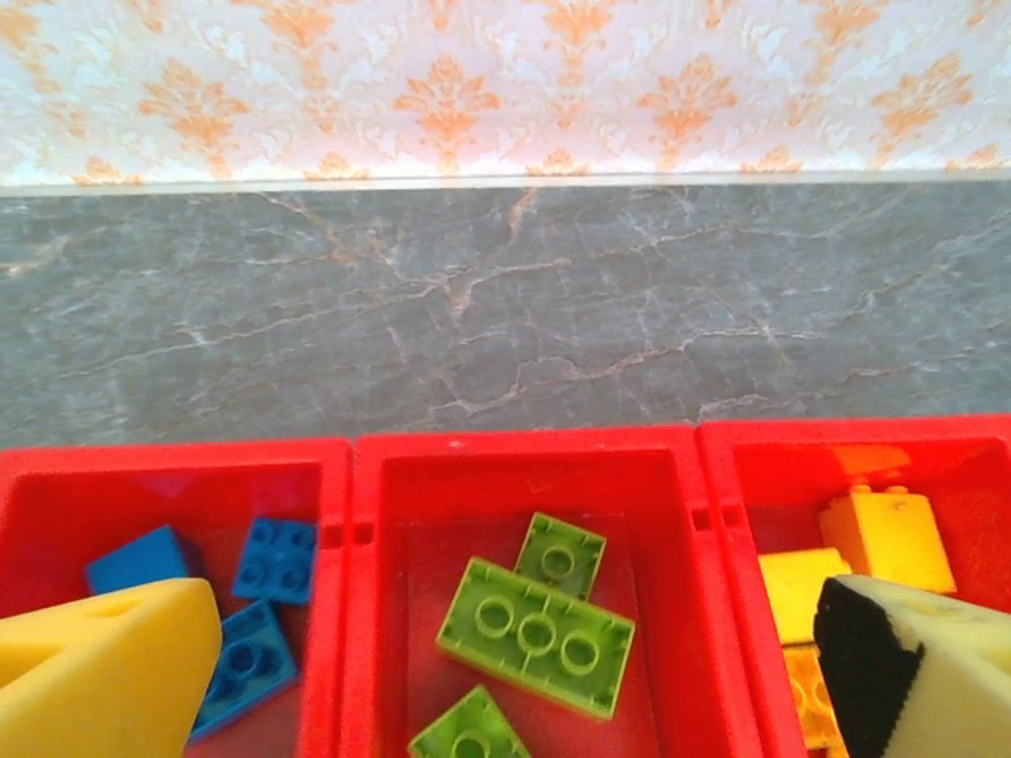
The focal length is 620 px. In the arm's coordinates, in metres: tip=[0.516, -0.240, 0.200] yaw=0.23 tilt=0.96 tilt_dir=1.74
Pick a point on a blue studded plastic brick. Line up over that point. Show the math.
Blue studded plastic brick: pixel (275, 567)
Where the gripper would land: (477, 673)
Offset right in the image ≈ -0.081 m
Offset up in the image ≈ 0.040 m
Image right, in the arm's axes = (cos(yaw), sin(yaw)) = (cos(0.23), sin(0.23)) = (0.974, 0.228)
Image up, in the arm's axes = (-sin(yaw), cos(yaw)) = (-0.228, 0.974)
Move = offset right · image right + offset up · image up = -0.081 · (0.974, 0.228) + 0.040 · (-0.228, 0.974) = (-0.088, 0.020) m
Target = tip + move = (0.516, -0.240) + (-0.088, 0.020) = (0.428, -0.220) m
Length of the move = √((-0.088)² + 0.020²) = 0.090 m
Lined up to begin with (within 0.02 m)? 0.090 ≥ 0.02, so no
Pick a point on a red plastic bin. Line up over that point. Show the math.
Red plastic bin: pixel (436, 498)
Where the gripper would land: (477, 673)
Offset right in the image ≈ -0.017 m
Offset up in the image ≈ 0.063 m
Image right, in the arm's axes = (cos(yaw), sin(yaw)) = (cos(0.23), sin(0.23)) = (0.974, 0.228)
Image up, in the arm's axes = (-sin(yaw), cos(yaw)) = (-0.228, 0.974)
Move = offset right · image right + offset up · image up = -0.017 · (0.974, 0.228) + 0.063 · (-0.228, 0.974) = (-0.031, 0.057) m
Target = tip + move = (0.516, -0.240) + (-0.031, 0.057) = (0.485, -0.183) m
Length of the move = √((-0.031)² + 0.057²) = 0.065 m
Lined up to begin with (within 0.02 m)? 0.065 ≥ 0.02, so no
